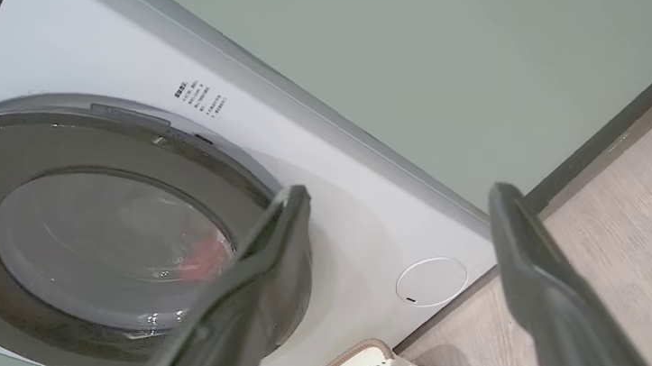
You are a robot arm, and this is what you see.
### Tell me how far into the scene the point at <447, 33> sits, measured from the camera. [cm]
approximately 49.0 centimetres

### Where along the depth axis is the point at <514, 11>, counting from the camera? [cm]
approximately 47.4 centimetres

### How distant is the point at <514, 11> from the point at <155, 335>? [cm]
approximately 70.4 centimetres

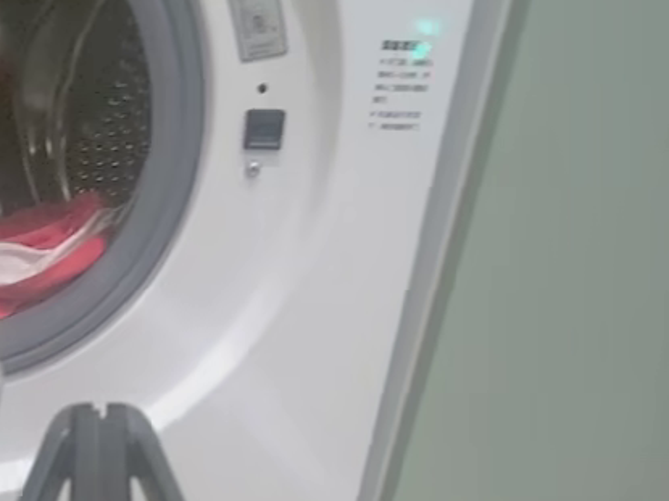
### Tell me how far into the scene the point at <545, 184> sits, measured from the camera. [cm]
approximately 54.7 centimetres

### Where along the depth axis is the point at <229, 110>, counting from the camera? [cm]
approximately 47.3 centimetres

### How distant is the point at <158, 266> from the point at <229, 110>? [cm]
approximately 10.5 centimetres

